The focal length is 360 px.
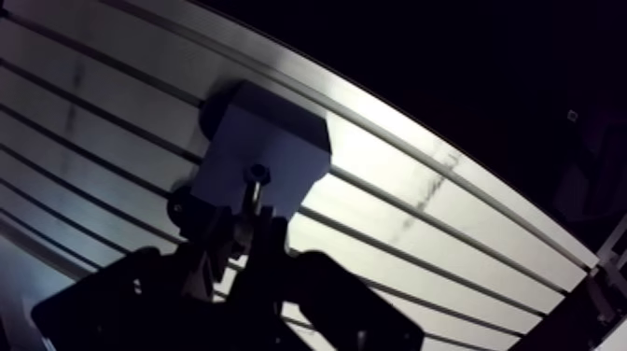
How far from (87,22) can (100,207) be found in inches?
7.51

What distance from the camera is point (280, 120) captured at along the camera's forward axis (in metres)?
0.234

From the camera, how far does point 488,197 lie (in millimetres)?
339

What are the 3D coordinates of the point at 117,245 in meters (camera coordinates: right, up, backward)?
(-0.222, -0.070, -0.366)

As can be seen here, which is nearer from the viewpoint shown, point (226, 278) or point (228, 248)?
point (228, 248)

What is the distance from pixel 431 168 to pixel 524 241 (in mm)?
166

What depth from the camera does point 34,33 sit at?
0.787 ft

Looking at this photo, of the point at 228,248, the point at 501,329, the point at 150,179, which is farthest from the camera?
the point at 501,329

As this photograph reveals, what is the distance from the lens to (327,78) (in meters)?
0.276

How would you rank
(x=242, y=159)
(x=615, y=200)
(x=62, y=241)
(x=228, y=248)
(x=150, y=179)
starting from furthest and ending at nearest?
(x=615, y=200), (x=62, y=241), (x=150, y=179), (x=242, y=159), (x=228, y=248)

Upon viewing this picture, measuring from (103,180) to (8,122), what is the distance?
139mm

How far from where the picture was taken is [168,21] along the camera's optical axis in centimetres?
25.4

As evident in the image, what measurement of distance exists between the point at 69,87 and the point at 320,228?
0.920 ft

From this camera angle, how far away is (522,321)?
440mm

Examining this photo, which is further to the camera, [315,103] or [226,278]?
[226,278]

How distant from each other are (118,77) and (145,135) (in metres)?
0.060

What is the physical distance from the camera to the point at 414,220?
0.344 metres

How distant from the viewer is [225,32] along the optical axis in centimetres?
25.6

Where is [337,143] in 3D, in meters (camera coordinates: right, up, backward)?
(0.023, 0.036, -0.303)

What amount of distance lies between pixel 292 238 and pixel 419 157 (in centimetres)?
14.5

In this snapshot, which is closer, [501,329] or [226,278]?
[226,278]

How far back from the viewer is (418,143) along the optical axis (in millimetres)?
303

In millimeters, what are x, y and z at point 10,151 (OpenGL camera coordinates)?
(-342, 38, -301)
